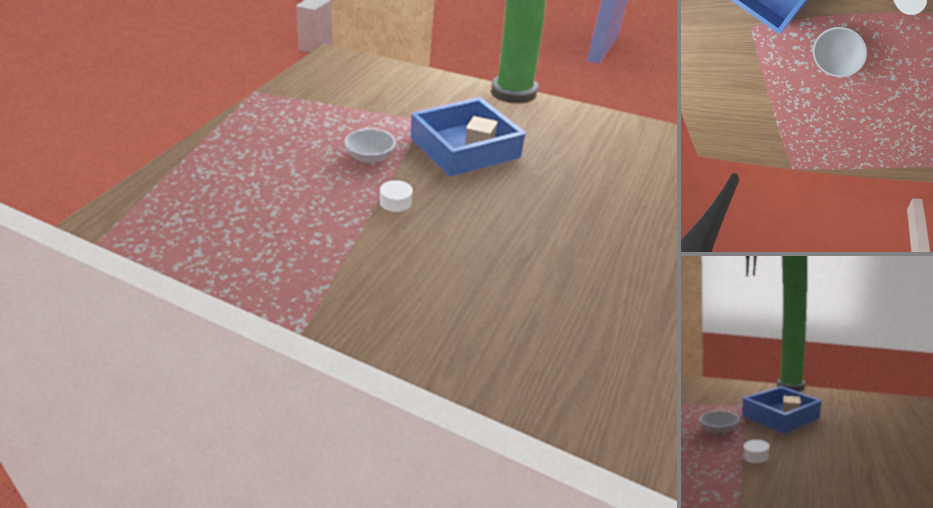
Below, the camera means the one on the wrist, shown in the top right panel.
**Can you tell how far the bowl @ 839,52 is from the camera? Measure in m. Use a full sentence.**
The range from the camera to the bowl @ 839,52 is 0.405 m.

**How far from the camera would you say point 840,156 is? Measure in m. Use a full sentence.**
The estimated depth of point 840,156 from the camera is 0.559 m.

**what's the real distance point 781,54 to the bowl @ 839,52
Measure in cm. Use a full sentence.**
The 3D distance between point 781,54 and the bowl @ 839,52 comes to 10.2 cm.

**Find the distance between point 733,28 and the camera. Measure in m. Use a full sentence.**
Looking through the camera, point 733,28 is about 0.416 m away.

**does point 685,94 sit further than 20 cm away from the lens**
yep

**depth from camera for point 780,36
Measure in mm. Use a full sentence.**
Point 780,36 lies at roughly 412 mm from the camera.

